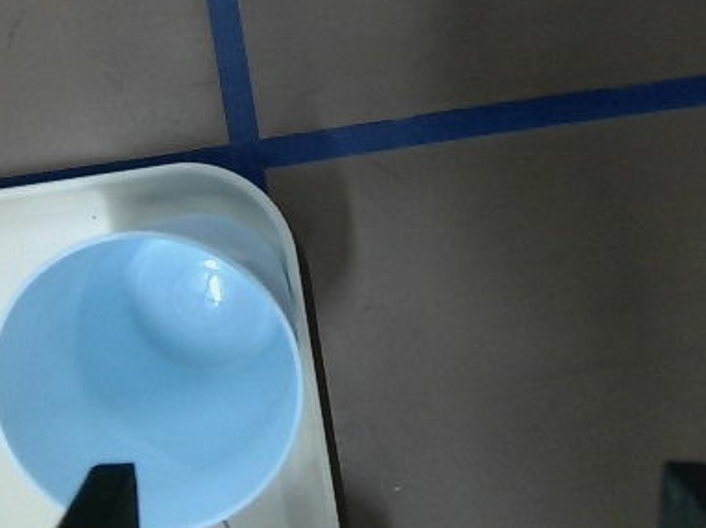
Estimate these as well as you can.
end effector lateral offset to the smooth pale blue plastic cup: left 7.6 centimeters
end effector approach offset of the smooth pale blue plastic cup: 11.9 centimeters
